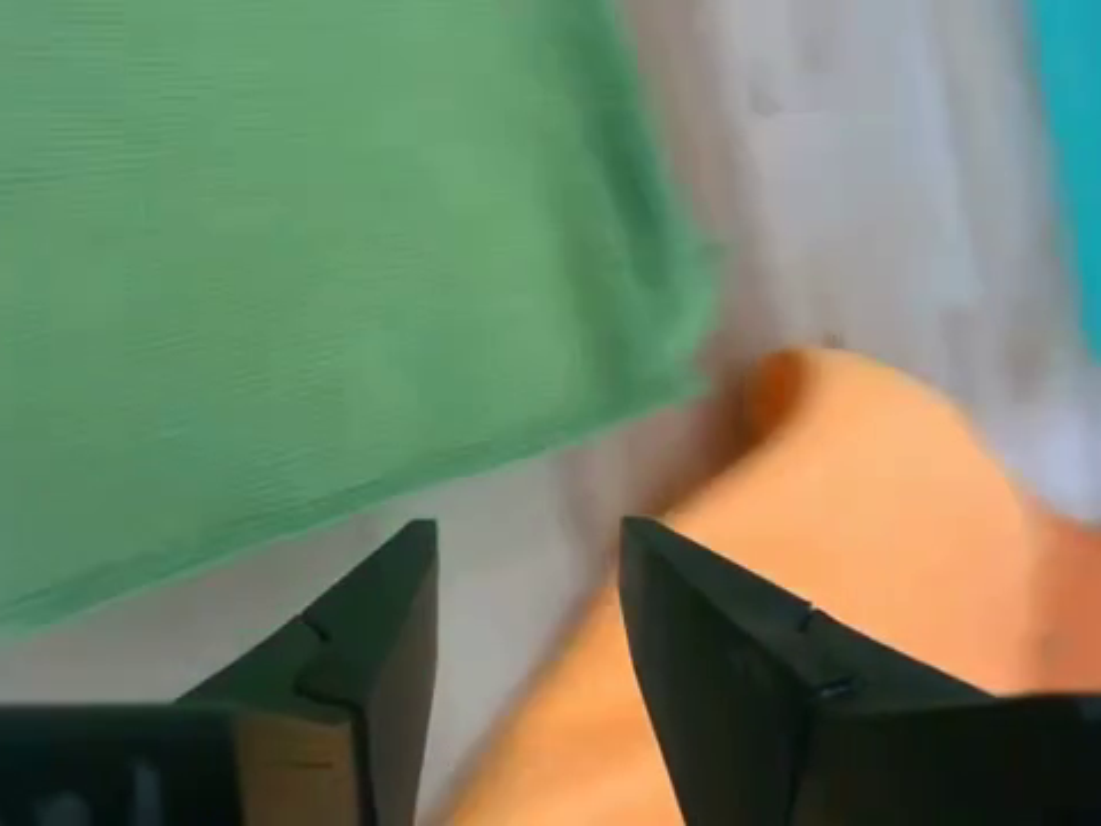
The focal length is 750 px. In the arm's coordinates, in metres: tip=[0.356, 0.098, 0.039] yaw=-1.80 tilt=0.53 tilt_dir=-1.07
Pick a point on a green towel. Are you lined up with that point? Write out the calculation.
Green towel: at (258, 251)
Going straight down, the gripper lands at: (403, 497)
Error right in the picture ≈ -0.030 m
Error up in the picture ≈ 0.050 m
Picture right, in the arm's axes = (cos(yaw), sin(yaw)) = (cos(-1.80), sin(-1.80)) = (-0.227, -0.974)
Picture up, in the arm's axes = (-sin(yaw), cos(yaw)) = (0.974, -0.227)
Move = error right × picture right + error up × picture up = -0.030 × (-0.227, -0.974) + 0.050 × (0.974, -0.227) = (0.056, 0.018) m
Target = tip + move = (0.356, 0.098) + (0.056, 0.018) = (0.412, 0.116) m
Length of the move = √(0.056² + 0.018²) = 0.059 m
Lined up (within 0.02 m)? 0.059 ≥ 0.02, so no
